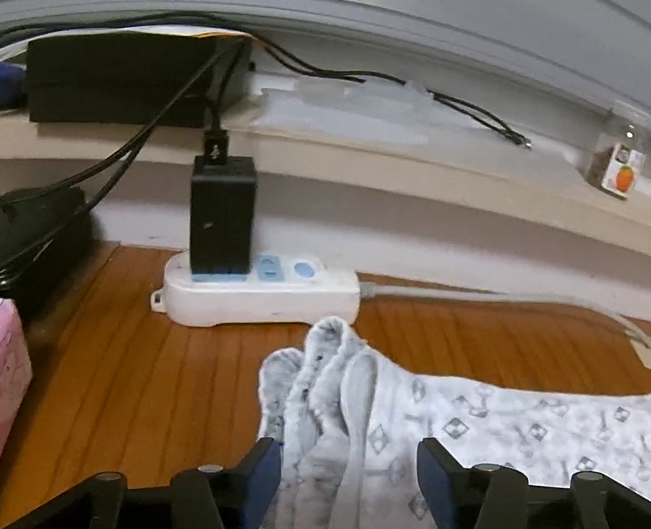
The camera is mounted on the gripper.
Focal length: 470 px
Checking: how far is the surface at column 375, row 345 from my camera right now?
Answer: 30.3 cm
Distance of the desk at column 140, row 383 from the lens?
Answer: 23.2 cm
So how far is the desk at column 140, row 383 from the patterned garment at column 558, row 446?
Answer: 23.5 cm
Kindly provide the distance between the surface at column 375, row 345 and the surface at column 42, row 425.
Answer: 20.9 cm
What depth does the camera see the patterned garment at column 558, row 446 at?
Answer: 22.6 cm
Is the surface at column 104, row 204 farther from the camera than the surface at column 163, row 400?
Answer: Yes
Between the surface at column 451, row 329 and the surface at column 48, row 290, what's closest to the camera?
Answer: The surface at column 48, row 290
